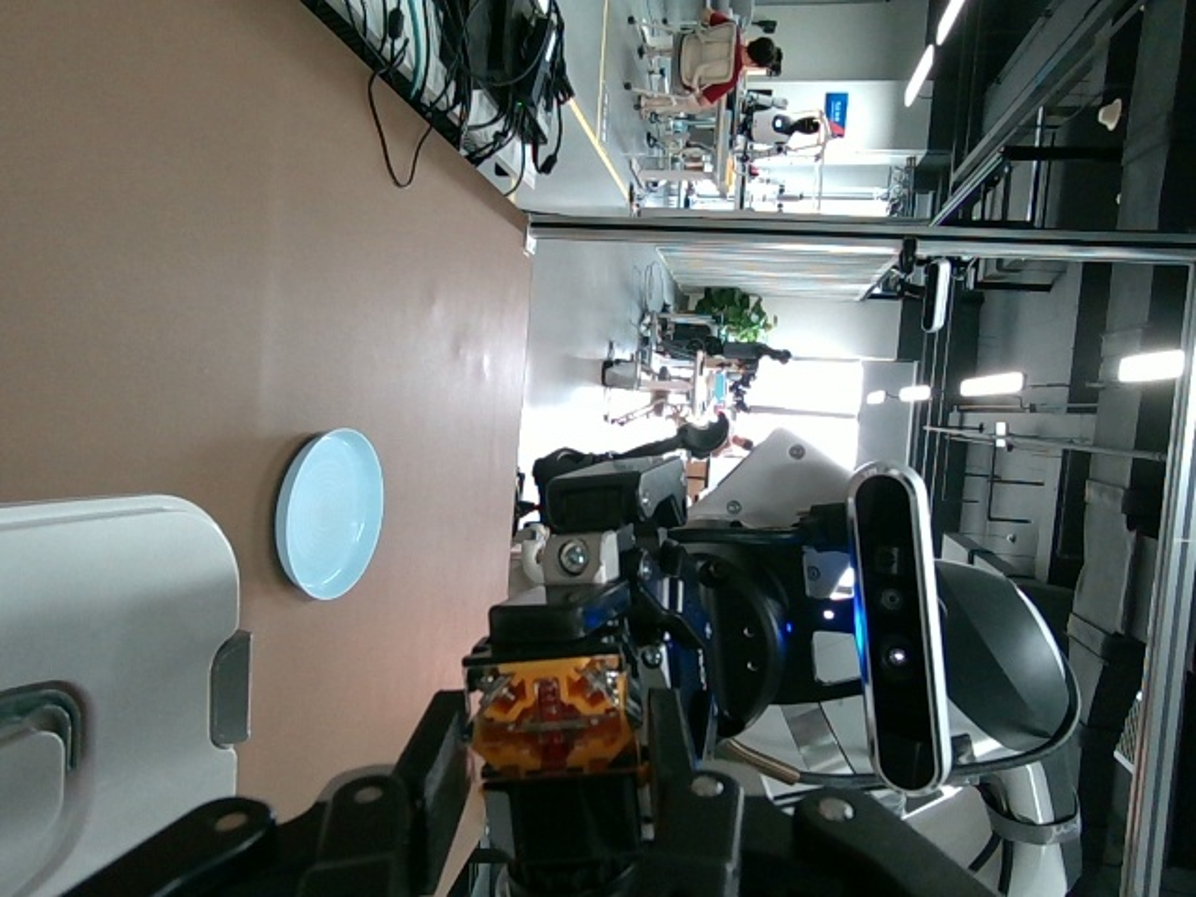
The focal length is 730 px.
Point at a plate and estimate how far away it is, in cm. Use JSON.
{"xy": [329, 499], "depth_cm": 78.9}
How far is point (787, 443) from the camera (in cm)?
31.9
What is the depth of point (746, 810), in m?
0.117
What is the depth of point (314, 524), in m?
0.765
